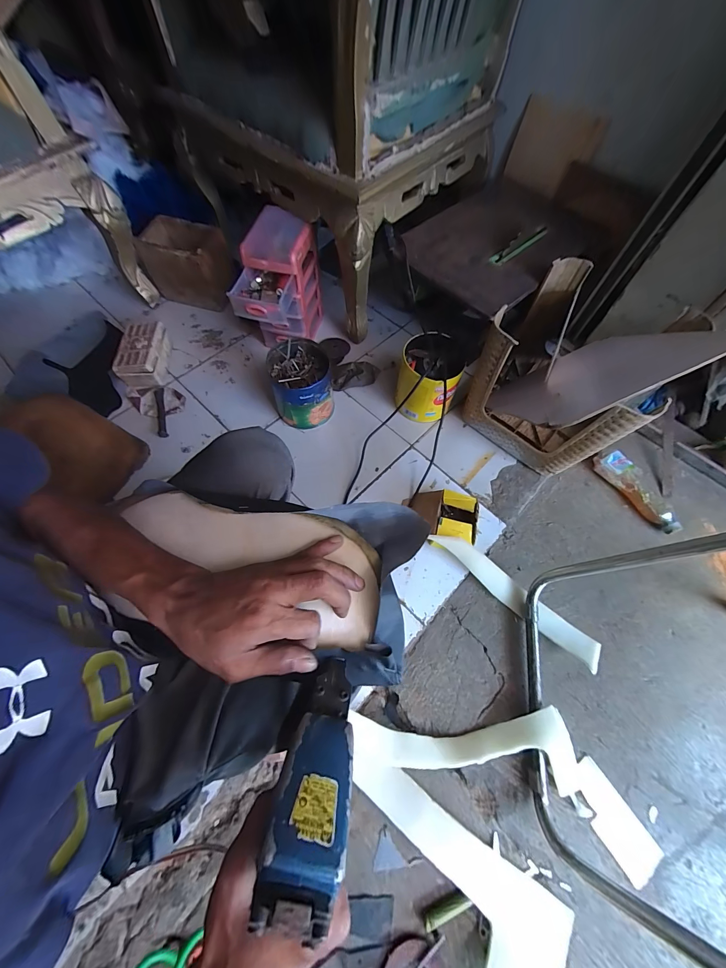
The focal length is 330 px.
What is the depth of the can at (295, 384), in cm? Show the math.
Opposite edges: (299, 339), (299, 429)
Real span ~ 22.4 cm
Apparent span = 429 - 339 = 90 px
Depth = focal length * real span / apparent span = 330 * 22.4 / 90 = 82.1 cm
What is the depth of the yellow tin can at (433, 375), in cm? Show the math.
Opposite edges: (430, 332), (429, 423)
Real span ~ 22.8 cm
Apparent span = sqrt((430 - 429)**2 + (423 - 332)**2) = 91 px
Depth = focal length * real span / apparent span = 330 * 22.8 / 91 = 82.7 cm
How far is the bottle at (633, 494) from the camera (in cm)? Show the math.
Opposite edges: (600, 454), (678, 530)
Real span ~ 26.2 cm
Apparent span = sqrt((678 - 600)**2 + (530 - 454)**2) = 109 px
Depth = focal length * real span / apparent span = 330 * 26.2 / 109 = 79.3 cm
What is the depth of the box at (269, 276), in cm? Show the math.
Opposite edges: (267, 205), (279, 341)
Real span ~ 34.9 cm
Apparent span = sqrt((279 - 267)**2 + (341 - 205)**2) = 137 px
Depth = focal length * real span / apparent span = 330 * 34.9 / 137 = 84.1 cm
